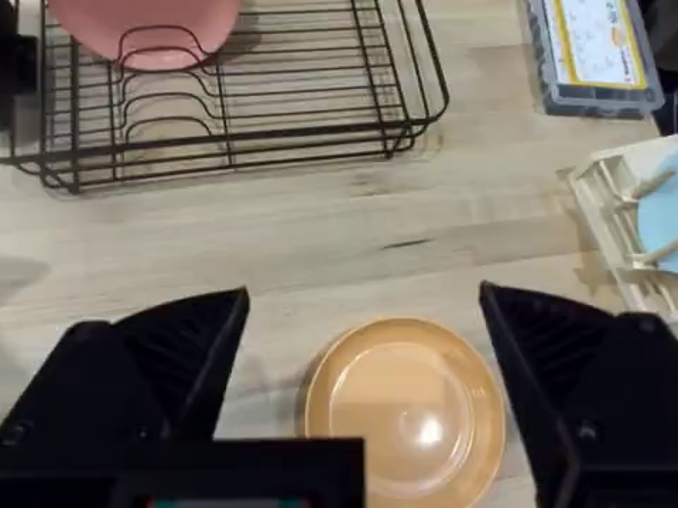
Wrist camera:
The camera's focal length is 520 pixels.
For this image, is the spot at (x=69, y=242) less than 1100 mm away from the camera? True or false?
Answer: true
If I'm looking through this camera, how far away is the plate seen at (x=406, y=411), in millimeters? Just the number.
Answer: 471
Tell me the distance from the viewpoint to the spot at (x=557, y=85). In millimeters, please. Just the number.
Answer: 571
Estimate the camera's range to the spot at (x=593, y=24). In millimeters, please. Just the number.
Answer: 604
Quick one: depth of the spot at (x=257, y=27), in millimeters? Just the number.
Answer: 598
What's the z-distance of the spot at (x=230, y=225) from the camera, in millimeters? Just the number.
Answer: 516
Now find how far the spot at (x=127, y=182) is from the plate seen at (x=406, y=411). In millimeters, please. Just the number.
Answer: 349
